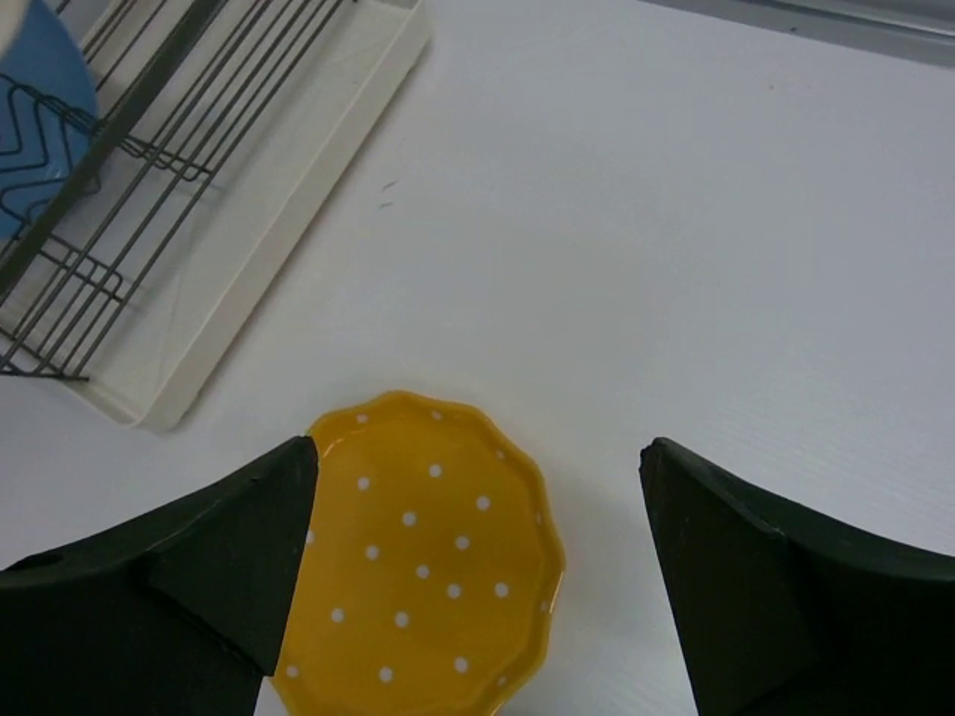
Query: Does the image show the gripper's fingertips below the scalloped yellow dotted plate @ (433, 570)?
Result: No.
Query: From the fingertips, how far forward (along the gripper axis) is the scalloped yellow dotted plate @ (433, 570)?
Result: Approximately 0.050 metres.
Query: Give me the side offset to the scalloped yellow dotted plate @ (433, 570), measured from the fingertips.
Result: It comes to 0.028 metres left.
